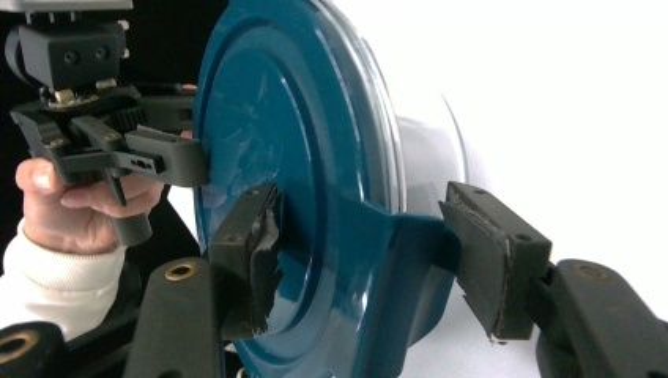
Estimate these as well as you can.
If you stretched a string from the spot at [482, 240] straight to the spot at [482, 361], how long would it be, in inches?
3.1
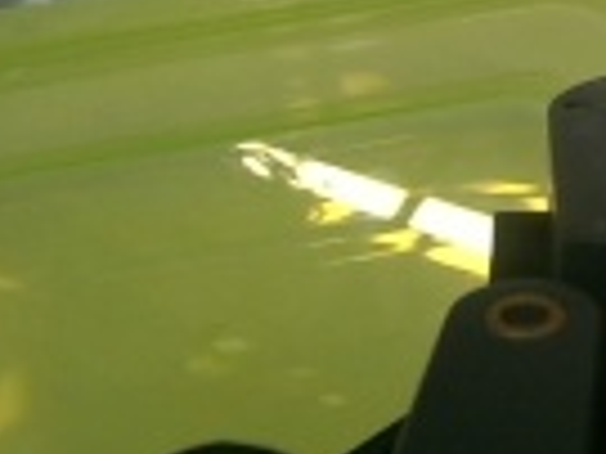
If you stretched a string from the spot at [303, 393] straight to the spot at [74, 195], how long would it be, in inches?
2.2
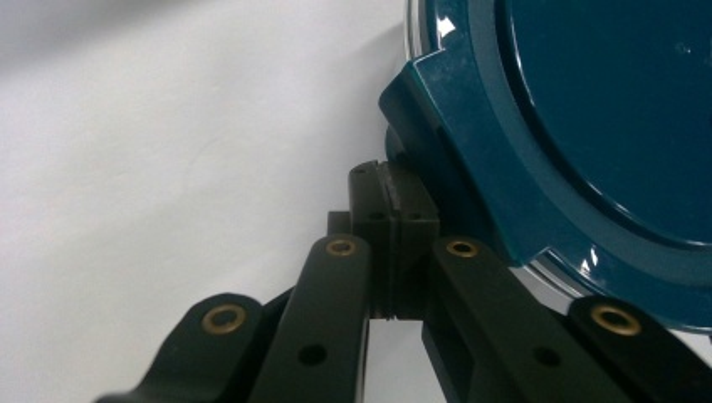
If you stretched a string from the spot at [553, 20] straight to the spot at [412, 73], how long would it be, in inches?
1.7
